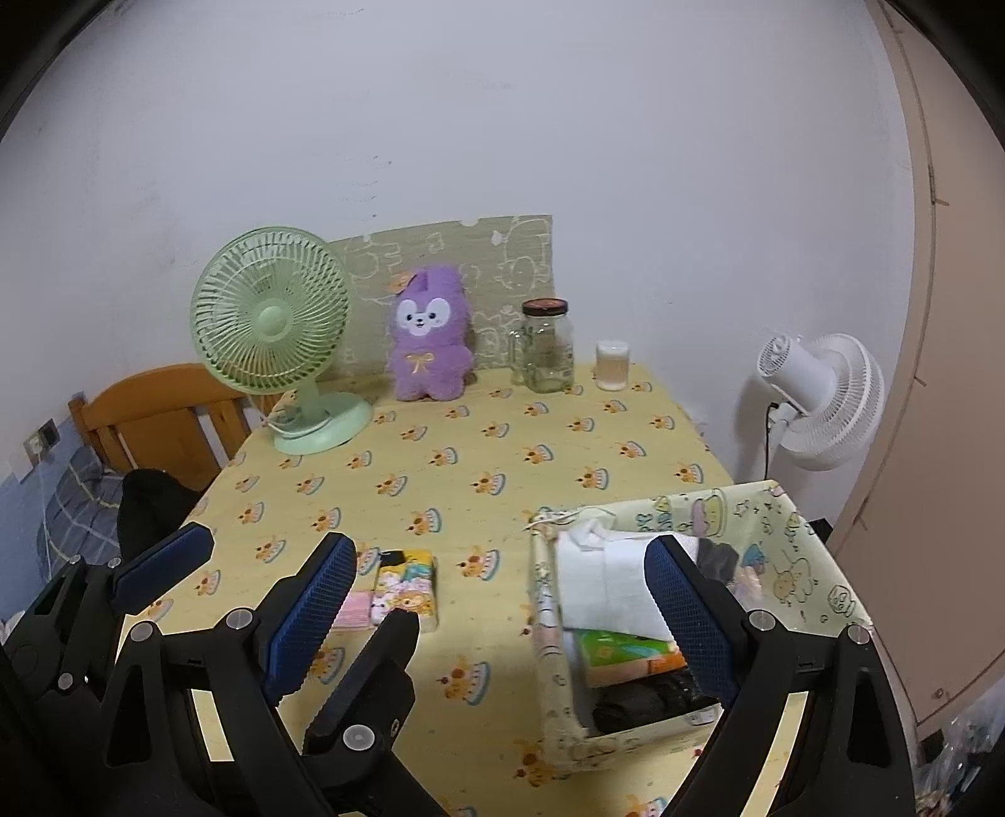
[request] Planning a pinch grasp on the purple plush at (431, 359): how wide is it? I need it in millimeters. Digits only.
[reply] 122
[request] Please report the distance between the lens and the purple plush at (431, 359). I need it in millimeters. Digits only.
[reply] 596
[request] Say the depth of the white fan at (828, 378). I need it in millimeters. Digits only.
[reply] 531
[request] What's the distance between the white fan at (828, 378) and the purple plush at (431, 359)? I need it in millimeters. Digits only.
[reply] 734
